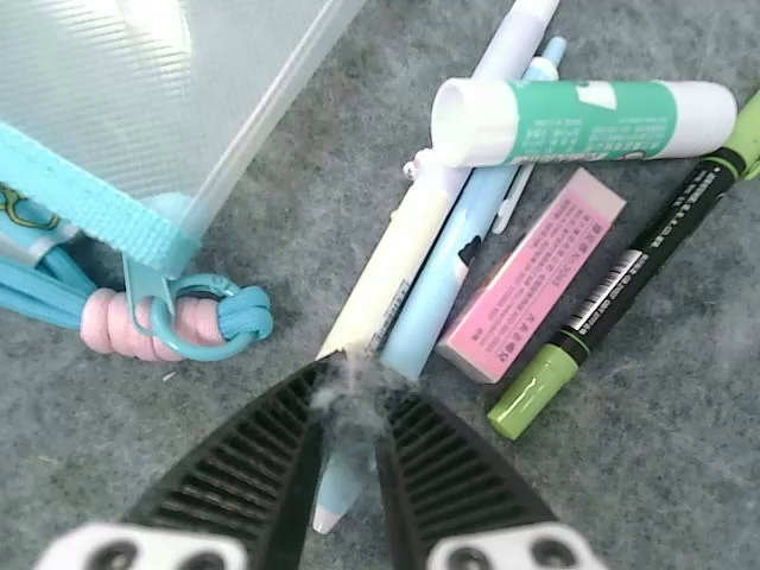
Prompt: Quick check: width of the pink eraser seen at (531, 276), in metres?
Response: 0.016 m

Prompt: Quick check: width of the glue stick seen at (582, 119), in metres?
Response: 0.019 m

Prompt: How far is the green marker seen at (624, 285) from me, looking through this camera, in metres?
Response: 0.143 m

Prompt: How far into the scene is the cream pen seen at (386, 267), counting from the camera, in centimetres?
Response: 13.5 cm

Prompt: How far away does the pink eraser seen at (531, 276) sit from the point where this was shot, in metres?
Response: 0.135 m

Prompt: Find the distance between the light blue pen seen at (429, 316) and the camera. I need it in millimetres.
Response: 136 mm

